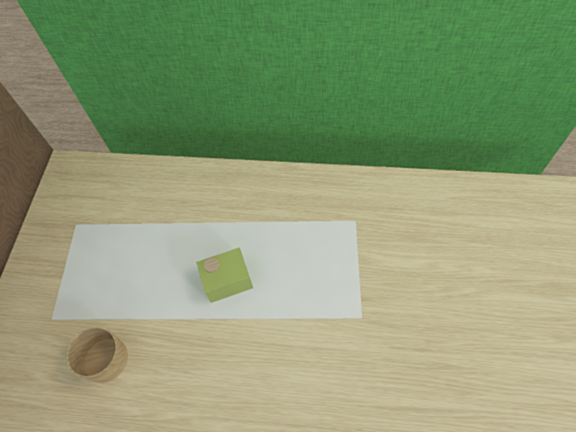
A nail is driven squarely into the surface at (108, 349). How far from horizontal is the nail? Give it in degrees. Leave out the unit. 90
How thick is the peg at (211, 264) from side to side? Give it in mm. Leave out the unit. 31
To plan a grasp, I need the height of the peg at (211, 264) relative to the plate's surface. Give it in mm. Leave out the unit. 6
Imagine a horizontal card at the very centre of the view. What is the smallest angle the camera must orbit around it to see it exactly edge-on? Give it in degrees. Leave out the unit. 61
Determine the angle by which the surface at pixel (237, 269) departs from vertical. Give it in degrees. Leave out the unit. 90
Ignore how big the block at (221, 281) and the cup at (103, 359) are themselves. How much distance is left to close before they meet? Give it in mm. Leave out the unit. 183
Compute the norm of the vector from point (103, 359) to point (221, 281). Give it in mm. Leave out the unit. 278
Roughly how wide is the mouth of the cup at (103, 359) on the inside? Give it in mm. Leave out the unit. 88
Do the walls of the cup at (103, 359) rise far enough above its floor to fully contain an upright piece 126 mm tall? No.
